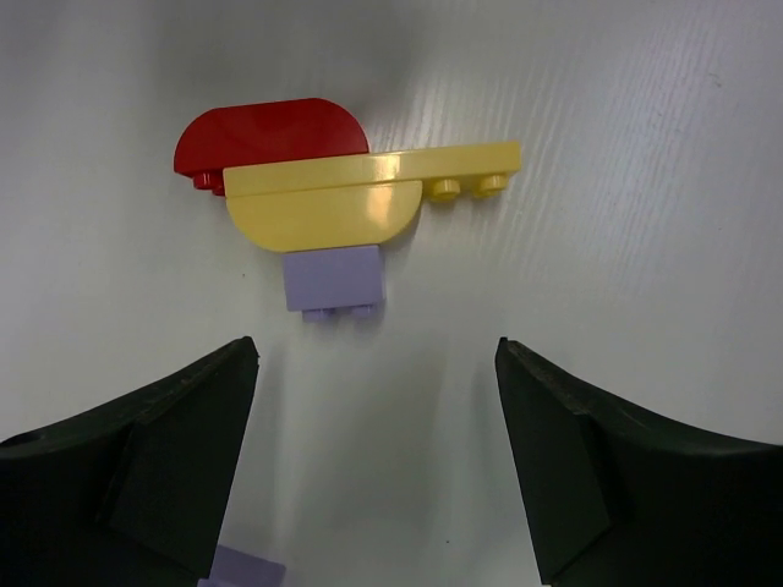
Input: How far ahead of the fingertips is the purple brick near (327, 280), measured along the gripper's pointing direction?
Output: 2.1 cm or so.
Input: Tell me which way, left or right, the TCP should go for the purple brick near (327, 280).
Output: Left.
